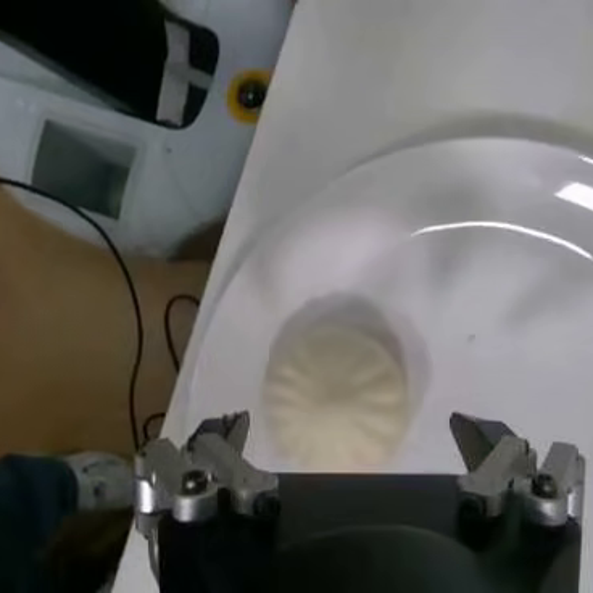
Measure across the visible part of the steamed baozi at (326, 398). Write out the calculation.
Actual size ≈ 7.3 cm
Opposite edges: (263, 398), (406, 398)
Size in pixels = 406 - 263 = 143 px
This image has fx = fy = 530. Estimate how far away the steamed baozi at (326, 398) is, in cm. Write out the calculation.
Depth = focal length × actual size / size in pixels = 530 × 7.3 / 143 = 27.1 cm
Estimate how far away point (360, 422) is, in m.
0.25
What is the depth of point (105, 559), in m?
1.00
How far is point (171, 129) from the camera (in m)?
0.84
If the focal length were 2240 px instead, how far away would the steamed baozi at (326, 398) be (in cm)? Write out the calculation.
Depth = focal length × actual size / size in pixels = 2240 × 7.3 / 143 = 114.3 cm
